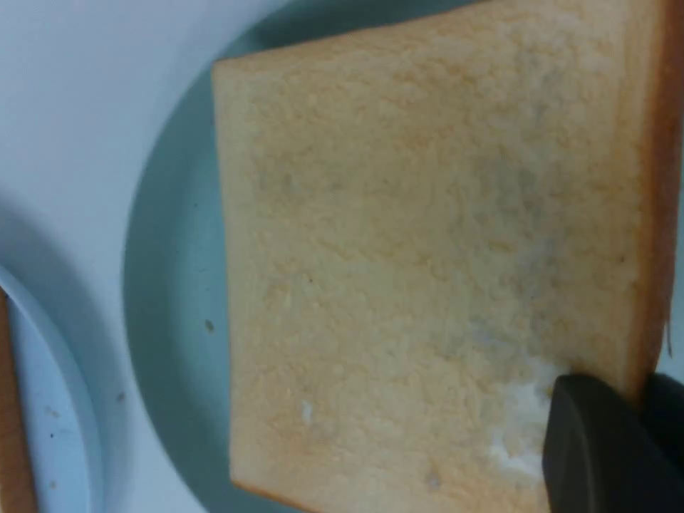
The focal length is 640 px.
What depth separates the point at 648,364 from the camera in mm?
112

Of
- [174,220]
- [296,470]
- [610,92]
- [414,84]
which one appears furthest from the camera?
[174,220]

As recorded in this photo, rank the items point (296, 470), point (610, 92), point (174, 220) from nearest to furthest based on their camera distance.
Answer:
point (610, 92)
point (296, 470)
point (174, 220)

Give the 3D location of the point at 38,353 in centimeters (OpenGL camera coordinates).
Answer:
(-11.1, -3.6, -24.0)

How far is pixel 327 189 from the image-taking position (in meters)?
0.155

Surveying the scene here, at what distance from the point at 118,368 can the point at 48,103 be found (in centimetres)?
10.1

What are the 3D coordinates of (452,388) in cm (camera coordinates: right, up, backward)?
(2.3, -2.8, -13.5)

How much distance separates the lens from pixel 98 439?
0.235 meters

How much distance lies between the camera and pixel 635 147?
10.9cm

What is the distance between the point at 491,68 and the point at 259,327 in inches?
3.43

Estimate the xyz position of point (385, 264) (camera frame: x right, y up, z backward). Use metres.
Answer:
(0.010, -0.002, -0.146)

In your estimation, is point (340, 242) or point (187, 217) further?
point (187, 217)

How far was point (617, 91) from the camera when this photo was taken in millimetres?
110

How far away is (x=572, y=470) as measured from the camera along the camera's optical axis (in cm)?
9.9

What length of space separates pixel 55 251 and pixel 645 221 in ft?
0.677

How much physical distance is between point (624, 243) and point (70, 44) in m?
0.210

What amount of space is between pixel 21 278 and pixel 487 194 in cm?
19.0

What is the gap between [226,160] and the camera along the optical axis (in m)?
0.174

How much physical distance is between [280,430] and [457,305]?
62mm

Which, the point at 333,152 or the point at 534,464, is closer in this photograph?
the point at 534,464

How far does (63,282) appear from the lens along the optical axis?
0.240m

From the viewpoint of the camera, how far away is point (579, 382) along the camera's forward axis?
0.357 ft

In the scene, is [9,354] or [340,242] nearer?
[340,242]
